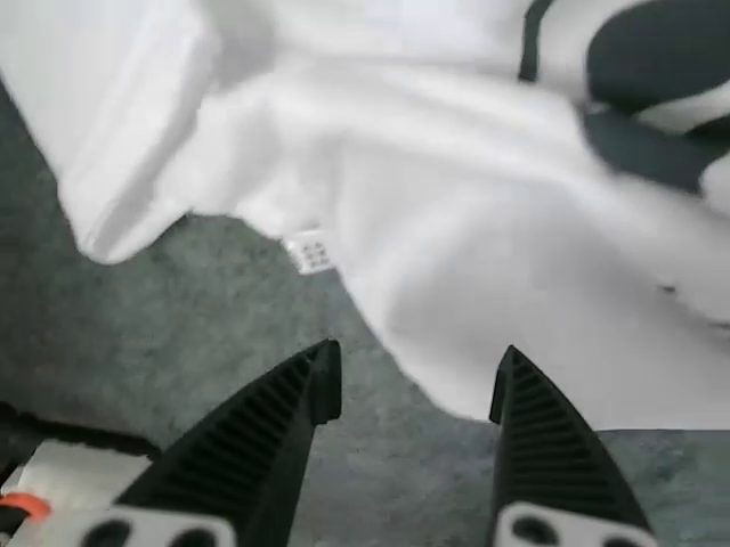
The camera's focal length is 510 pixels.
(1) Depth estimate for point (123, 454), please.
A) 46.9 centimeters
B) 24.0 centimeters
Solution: B
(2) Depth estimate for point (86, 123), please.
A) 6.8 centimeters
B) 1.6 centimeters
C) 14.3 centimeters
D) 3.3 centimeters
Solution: C
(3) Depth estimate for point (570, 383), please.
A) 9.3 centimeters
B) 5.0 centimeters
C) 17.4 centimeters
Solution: C
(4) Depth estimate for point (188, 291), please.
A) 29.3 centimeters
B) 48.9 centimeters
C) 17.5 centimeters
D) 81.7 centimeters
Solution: C
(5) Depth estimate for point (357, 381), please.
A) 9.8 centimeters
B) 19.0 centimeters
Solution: B
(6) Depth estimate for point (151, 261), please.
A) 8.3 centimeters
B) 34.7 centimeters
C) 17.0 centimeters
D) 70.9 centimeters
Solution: C
